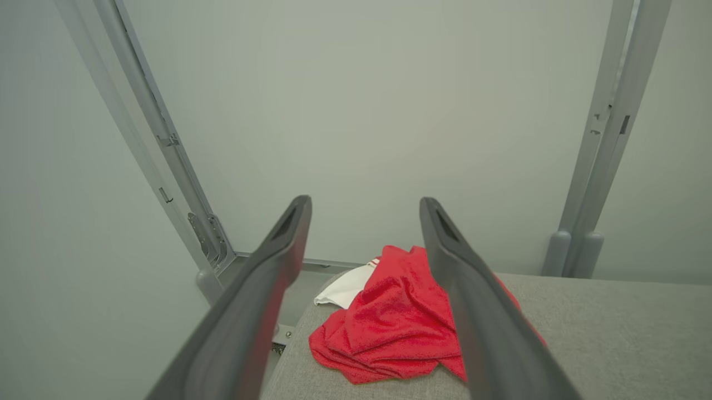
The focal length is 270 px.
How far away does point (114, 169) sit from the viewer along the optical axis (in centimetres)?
45.1

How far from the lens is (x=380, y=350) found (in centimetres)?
27.6

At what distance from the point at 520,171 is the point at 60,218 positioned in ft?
2.641

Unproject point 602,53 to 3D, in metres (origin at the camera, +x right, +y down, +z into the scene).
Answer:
(0.411, -0.230, 0.432)

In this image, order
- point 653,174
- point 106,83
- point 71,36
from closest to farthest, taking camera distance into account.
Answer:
point 71,36 → point 106,83 → point 653,174

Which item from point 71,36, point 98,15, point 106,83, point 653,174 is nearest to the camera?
point 71,36

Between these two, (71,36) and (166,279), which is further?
(166,279)

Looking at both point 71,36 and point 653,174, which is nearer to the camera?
point 71,36

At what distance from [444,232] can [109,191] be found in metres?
0.569

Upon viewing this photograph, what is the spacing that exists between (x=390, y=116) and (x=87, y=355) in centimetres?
68.1

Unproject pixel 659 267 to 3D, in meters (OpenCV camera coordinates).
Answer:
(0.689, 0.172, 0.579)

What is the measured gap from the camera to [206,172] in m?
0.794

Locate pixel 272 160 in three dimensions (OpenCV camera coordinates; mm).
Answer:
(-215, -83, 710)

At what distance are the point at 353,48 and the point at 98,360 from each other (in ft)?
2.333

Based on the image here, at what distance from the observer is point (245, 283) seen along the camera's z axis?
6.8 cm

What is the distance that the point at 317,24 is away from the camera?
523 mm

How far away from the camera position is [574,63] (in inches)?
17.66

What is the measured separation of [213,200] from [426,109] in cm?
68.4

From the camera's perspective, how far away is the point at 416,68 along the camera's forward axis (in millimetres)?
517

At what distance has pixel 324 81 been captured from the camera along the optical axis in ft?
1.887

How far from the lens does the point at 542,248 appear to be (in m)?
0.636

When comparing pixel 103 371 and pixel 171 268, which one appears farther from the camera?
pixel 171 268

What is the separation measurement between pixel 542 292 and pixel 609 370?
10.6cm
